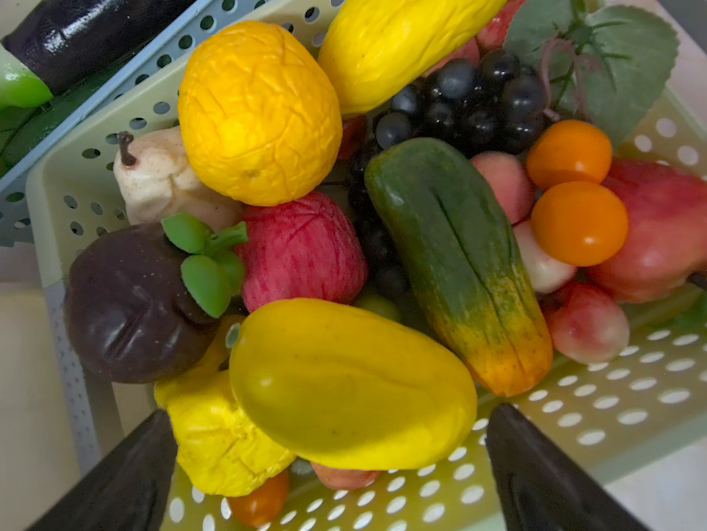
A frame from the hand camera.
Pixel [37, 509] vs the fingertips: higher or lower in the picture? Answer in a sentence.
Pixel [37, 509] is lower in the picture.
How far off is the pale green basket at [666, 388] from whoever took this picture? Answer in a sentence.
It's about 125 mm away.
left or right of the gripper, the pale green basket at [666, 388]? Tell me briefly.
Right.
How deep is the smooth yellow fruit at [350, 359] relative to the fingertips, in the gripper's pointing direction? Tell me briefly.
20 mm forward.
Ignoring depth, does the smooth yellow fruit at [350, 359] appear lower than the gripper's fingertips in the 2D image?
No.
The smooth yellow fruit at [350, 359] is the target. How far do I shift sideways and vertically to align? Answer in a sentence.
Correction is 7 mm right and 0 mm up.
